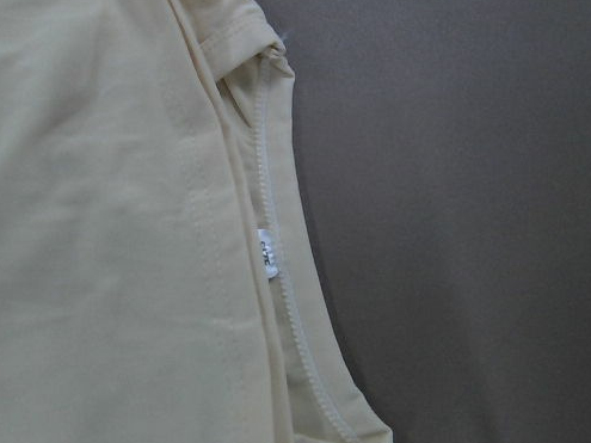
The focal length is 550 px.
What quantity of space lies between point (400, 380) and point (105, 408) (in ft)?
0.382

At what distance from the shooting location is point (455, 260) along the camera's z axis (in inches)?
8.94

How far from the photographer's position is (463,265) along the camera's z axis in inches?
8.92

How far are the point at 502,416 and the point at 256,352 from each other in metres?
0.099

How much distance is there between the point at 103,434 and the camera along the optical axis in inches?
8.39

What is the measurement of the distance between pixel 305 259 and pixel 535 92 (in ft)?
0.399

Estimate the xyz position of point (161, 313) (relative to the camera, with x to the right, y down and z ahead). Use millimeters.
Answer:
(-53, 37, 219)

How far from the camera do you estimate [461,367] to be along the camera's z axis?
0.220 metres

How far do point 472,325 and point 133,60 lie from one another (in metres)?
0.183

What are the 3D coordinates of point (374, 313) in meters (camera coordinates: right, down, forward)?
(0.032, 0.037, 0.225)

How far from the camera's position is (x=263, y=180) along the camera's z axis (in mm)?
232

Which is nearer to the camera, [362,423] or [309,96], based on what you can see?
[362,423]

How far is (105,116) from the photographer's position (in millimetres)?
238

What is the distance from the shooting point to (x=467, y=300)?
0.224 m

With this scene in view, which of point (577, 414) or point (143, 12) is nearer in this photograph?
point (577, 414)

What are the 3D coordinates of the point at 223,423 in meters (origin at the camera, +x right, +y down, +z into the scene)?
(-0.028, 0.079, 0.214)

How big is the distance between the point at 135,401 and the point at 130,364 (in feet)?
0.047

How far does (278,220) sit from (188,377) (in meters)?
0.072

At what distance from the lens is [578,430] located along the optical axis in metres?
0.215

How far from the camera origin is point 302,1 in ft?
0.812

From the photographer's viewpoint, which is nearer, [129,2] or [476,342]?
[476,342]
